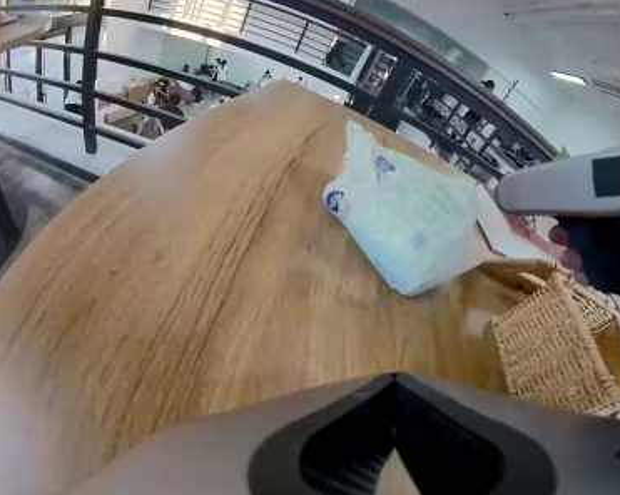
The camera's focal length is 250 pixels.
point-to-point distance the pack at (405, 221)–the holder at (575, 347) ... 16.9 centimetres
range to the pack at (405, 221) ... 19.1 centimetres
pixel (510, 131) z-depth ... 68.0 centimetres
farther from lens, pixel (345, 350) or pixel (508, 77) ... pixel (508, 77)
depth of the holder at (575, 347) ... 10.9 centimetres
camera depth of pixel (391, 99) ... 75.5 centimetres
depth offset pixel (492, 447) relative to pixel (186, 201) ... -16.7 centimetres
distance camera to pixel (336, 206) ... 23.3 centimetres
